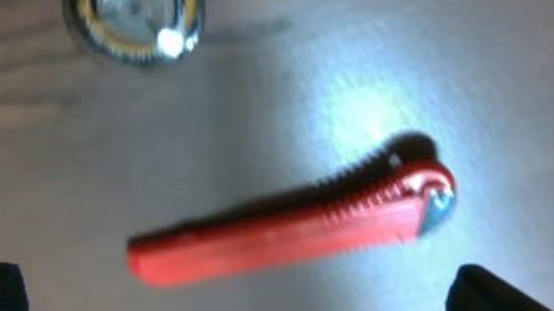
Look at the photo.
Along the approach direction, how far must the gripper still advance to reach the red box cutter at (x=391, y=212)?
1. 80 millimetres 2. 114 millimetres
2
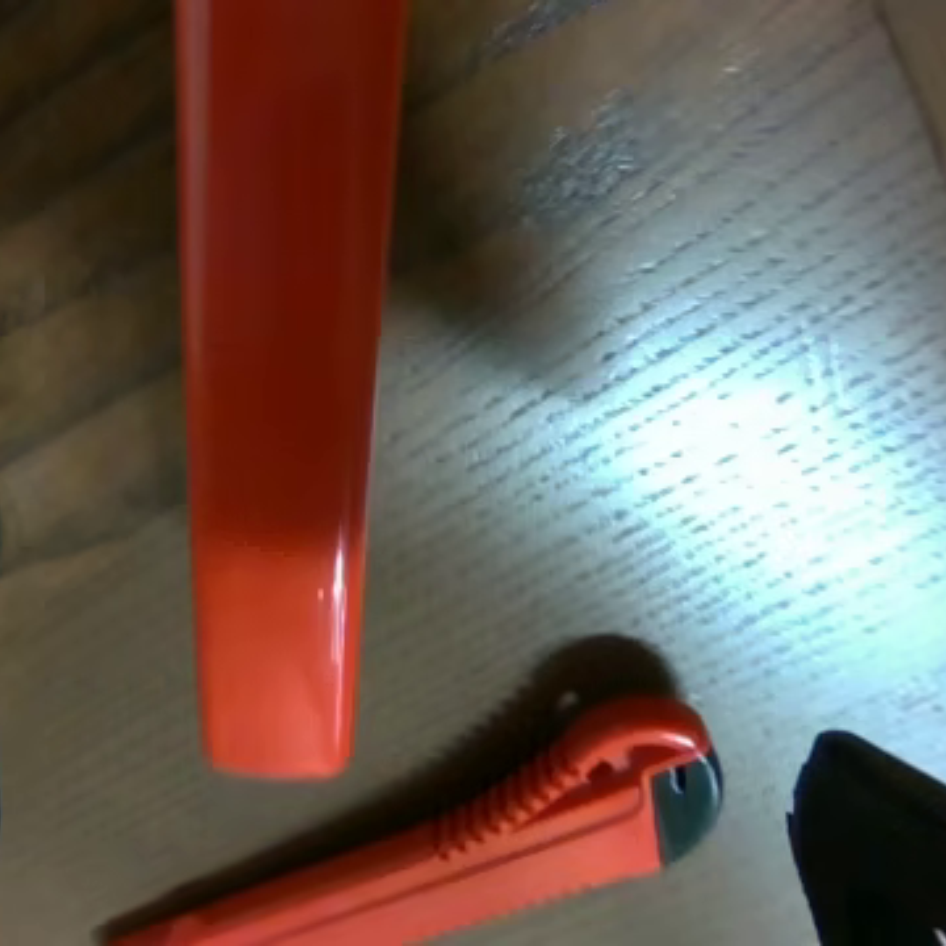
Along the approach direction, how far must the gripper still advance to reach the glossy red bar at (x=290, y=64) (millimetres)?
16 millimetres.
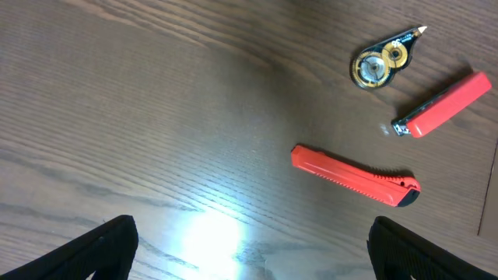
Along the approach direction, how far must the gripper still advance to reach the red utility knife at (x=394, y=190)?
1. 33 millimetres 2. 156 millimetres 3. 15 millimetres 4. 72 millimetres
2
